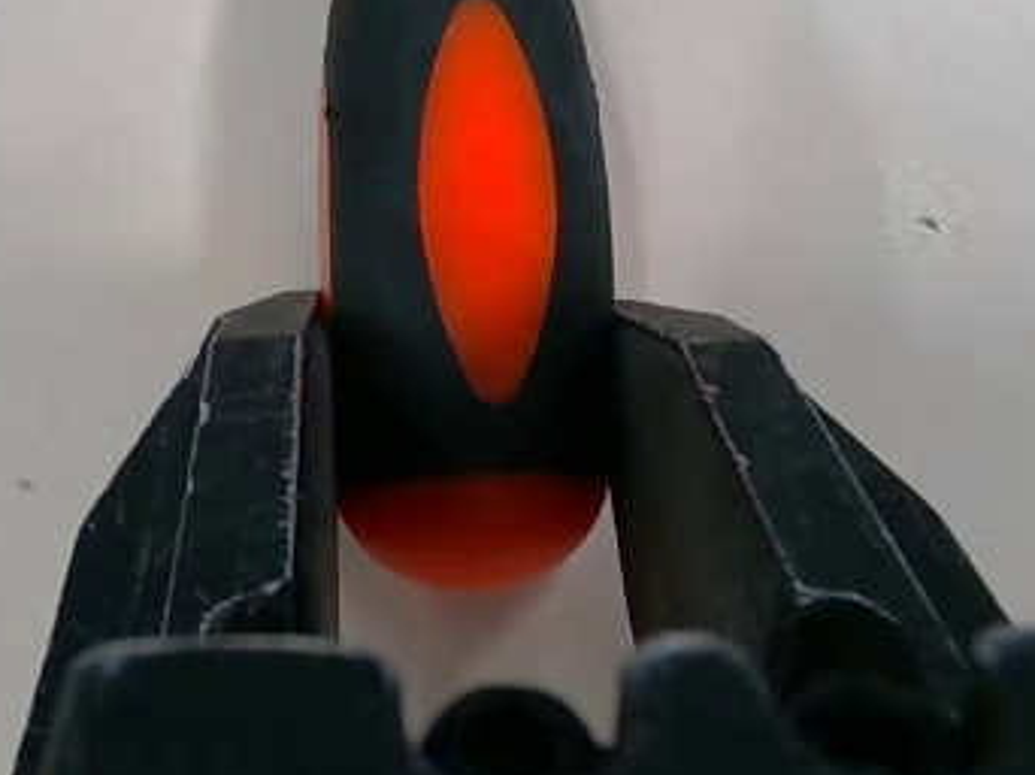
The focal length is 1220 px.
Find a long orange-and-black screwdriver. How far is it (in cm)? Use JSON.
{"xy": [449, 125], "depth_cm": 10.0}
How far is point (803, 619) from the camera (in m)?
0.065
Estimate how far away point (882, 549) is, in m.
0.068
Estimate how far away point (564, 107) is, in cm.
10.3
